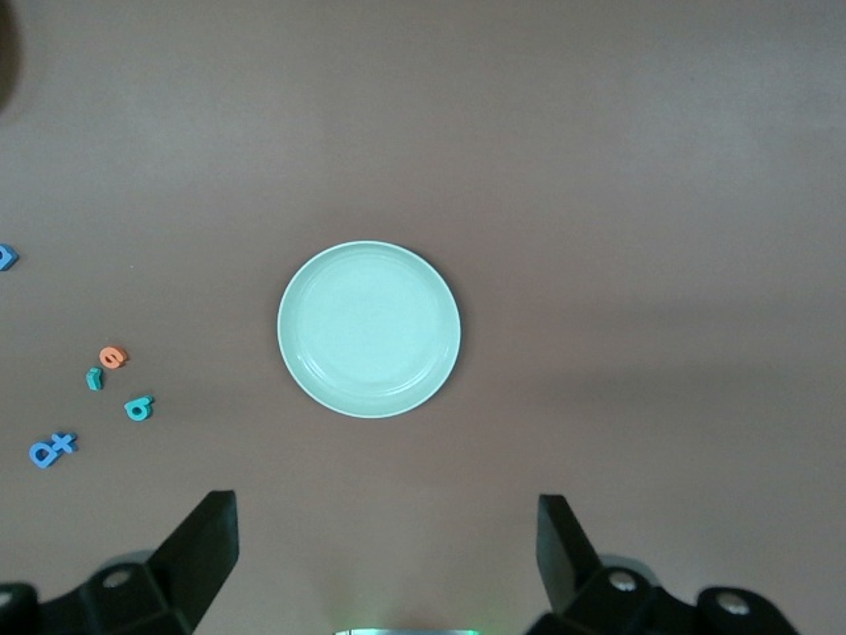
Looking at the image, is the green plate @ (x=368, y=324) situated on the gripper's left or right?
Left.
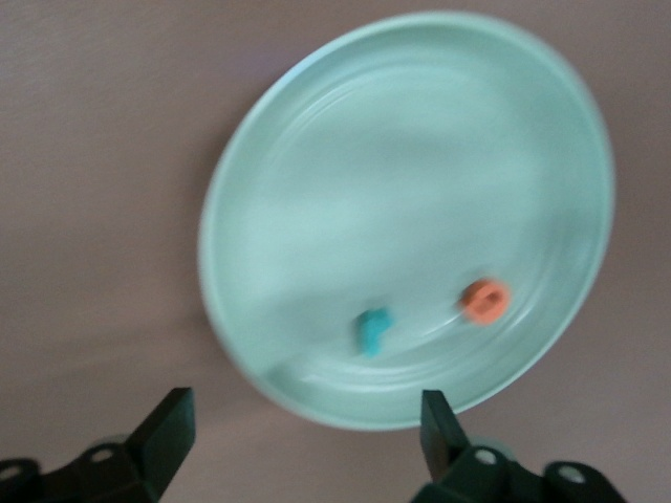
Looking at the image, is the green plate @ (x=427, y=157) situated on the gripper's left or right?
Right.
